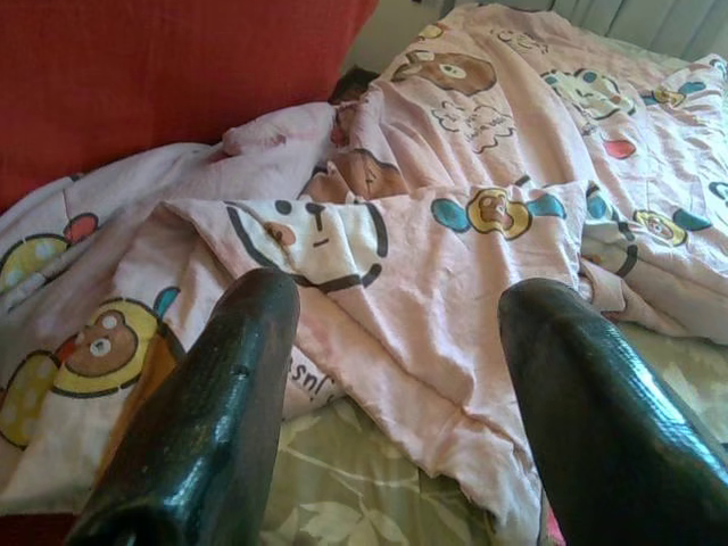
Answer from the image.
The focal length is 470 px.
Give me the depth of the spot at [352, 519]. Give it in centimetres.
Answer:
34.6cm
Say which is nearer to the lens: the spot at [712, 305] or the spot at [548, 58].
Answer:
The spot at [712, 305]
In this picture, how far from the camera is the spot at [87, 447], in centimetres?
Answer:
31.5cm
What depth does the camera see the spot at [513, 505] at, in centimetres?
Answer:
31.8cm
